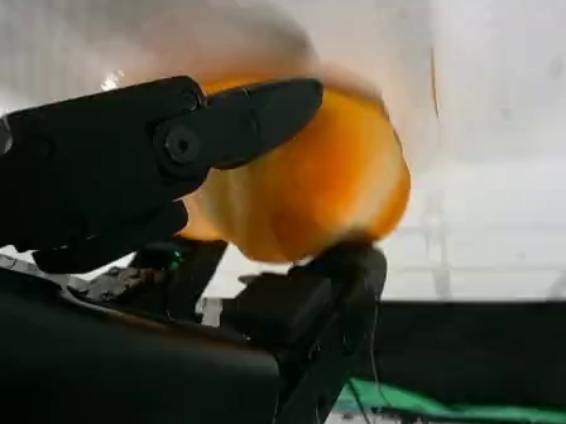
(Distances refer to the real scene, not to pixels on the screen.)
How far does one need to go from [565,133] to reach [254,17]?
10.9 centimetres

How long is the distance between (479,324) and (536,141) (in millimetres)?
694

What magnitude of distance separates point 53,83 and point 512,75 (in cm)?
14.1

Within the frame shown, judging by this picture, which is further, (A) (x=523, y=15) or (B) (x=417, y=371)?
(B) (x=417, y=371)

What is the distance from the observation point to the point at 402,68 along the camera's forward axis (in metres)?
0.13

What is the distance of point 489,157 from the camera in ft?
0.60

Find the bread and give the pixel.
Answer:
[308, 186]

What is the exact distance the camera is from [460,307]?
0.81 metres

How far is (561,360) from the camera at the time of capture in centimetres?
73.1

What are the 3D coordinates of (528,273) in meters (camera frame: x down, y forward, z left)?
(0.045, 0.360, -0.180)

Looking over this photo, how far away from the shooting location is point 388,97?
0.15 meters

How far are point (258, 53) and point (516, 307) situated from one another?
771 mm

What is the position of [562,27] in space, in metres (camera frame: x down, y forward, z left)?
(-0.042, 0.114, -0.064)

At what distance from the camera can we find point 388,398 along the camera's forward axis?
0.81 meters

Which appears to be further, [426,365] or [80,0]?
[426,365]

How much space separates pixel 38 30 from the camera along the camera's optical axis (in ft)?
0.45

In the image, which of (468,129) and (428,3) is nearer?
(428,3)

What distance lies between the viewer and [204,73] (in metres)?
0.15
